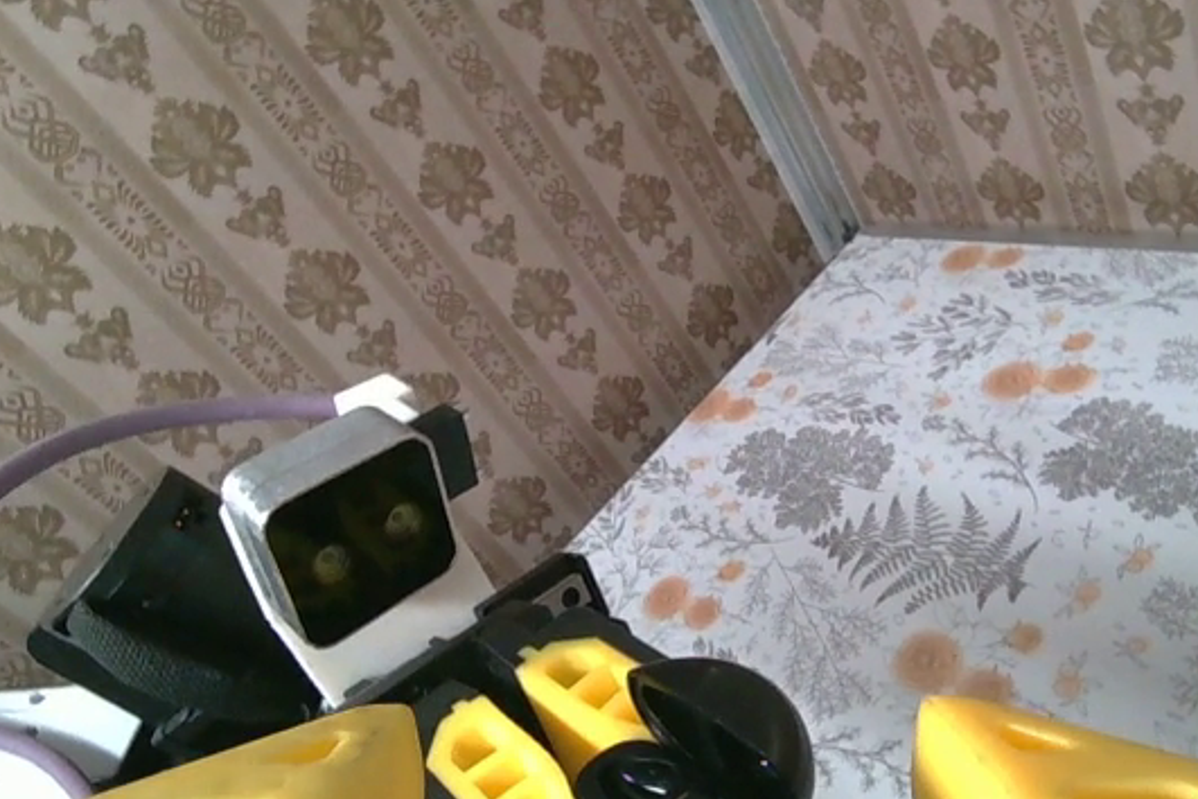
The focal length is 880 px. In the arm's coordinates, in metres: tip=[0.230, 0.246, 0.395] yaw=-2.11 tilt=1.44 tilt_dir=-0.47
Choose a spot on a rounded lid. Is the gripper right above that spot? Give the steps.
Rounded lid: at (711, 709)
Going straight down, the gripper lands: below the picture
Offset right in the picture ≈ -0.018 m
Offset up in the picture ≈ 0.043 m
Picture right, in the arm's axes = (cos(yaw), sin(yaw)) = (cos(-2.11), sin(-2.11)) = (-0.513, -0.858)
Picture up, in the arm's axes = (-sin(yaw), cos(yaw)) = (0.858, -0.513)
Move = offset right * picture right + offset up * picture up = -0.018 * (-0.513, -0.858) + 0.043 * (0.858, -0.513) = (0.046, -0.007) m
New position = tip + move = (0.230, 0.246) + (0.046, -0.007) = (0.276, 0.239) m
Length of the move = sqrt(0.046^2 + (-0.007)^2) = 0.047 m
Lined up (within 0.02 m)? 0.047 >= 0.02, so no
